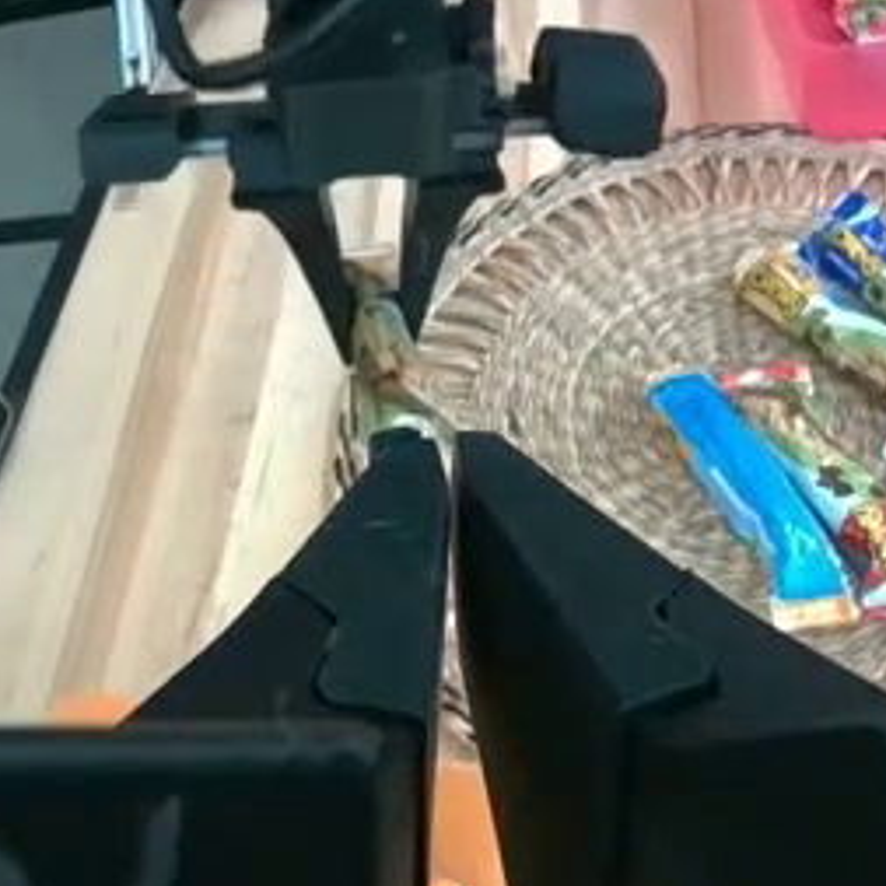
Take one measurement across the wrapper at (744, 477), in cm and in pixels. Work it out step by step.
Real span ≈ 11.9 cm
Edge pixels: (686, 371), (825, 626)
Span in the image = √((825 - 686)² + (626 - 371)²) = 290 px
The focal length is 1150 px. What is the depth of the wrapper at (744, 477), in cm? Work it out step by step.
Depth = focal length · real span / span in the image = 1150 · 11.9 / 290 = 47.2 cm
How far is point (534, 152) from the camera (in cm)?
65.7
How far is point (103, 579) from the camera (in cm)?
54.0
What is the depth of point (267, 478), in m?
0.55
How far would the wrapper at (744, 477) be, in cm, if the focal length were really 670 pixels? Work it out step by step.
Depth = focal length · real span / span in the image = 670 · 11.9 / 290 = 27.5 cm
